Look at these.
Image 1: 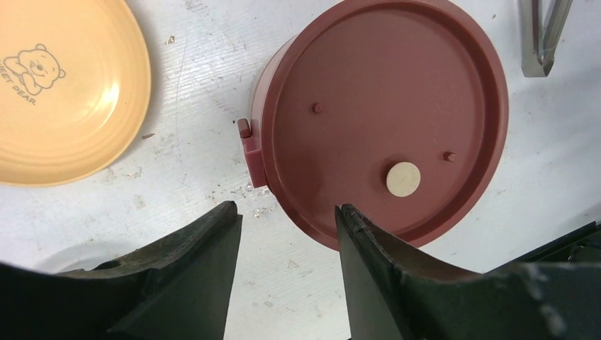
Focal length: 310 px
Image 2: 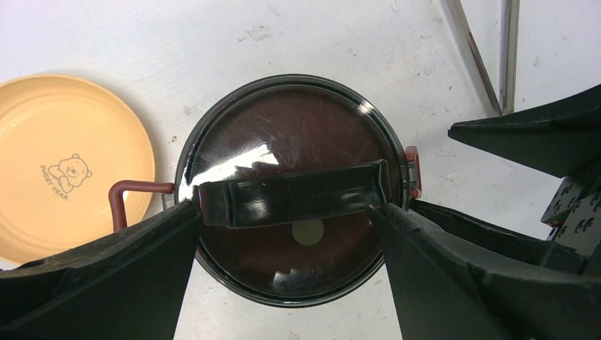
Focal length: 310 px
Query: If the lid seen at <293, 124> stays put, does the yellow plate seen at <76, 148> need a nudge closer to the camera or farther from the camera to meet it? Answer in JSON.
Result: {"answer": "closer"}
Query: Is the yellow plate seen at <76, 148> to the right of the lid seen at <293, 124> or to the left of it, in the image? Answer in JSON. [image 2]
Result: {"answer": "left"}
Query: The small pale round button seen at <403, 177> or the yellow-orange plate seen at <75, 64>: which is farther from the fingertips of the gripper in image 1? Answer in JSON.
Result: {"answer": "yellow-orange plate"}
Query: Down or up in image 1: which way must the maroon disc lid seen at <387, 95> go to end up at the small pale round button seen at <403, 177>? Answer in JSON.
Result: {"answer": "down"}
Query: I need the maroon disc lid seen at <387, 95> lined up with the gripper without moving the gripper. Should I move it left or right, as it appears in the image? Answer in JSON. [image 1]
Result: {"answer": "left"}
